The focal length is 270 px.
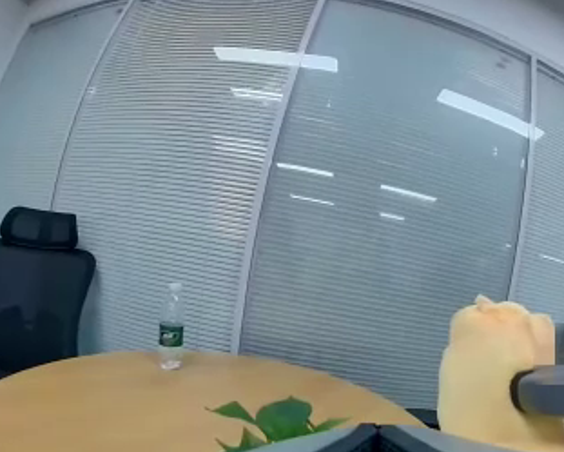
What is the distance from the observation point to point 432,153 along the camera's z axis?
3.341 feet

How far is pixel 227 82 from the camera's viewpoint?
1.219m

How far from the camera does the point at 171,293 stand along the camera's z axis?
0.740 m

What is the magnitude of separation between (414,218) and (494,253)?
383 mm

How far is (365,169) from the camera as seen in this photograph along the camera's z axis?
1054 millimetres

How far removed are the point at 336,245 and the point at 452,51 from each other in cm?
110.0

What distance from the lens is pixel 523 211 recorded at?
0.898m

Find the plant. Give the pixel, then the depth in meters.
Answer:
[269, 418], 0.222 meters

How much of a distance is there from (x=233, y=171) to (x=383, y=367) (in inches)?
38.25

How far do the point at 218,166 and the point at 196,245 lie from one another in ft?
1.053

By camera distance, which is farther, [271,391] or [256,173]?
[256,173]

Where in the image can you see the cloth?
(494, 374)

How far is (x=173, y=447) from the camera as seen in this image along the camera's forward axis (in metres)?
0.375

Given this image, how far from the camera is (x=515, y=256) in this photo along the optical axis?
0.872 metres

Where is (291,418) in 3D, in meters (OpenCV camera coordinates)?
(-0.002, 0.177, 0.221)

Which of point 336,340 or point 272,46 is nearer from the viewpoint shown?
point 336,340

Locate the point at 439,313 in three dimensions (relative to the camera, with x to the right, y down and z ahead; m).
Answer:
(0.603, 0.327, 0.901)

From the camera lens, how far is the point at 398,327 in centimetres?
92.4

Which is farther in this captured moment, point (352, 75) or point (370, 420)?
point (352, 75)
